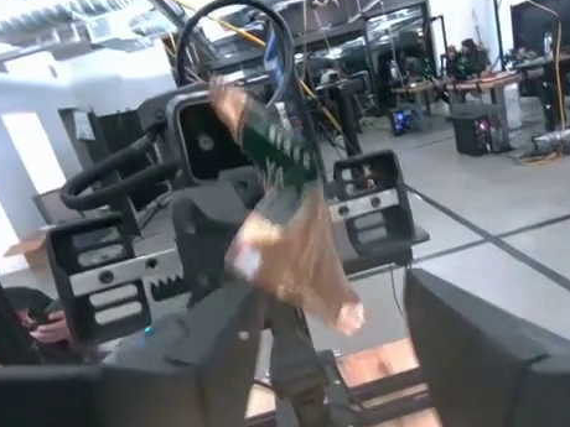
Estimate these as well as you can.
the spot at (485,115)/the spot at (508,181) closer to camera: The spot at (508,181)
measured depth of the spot at (342,187): 0.22 meters
dist the spot at (508,181) to the spot at (342,187): 4.07 meters
larger camera distance the spot at (534,243) or the spot at (316,32): The spot at (316,32)
the spot at (429,105) range from camera: 5.53 meters
estimated depth of the spot at (556,176): 3.51 meters
the spot at (485,115)–the spot at (534,243) distance: 2.41 meters
true distance the spot at (316,32) to the spot at (556,176): 3.39 meters
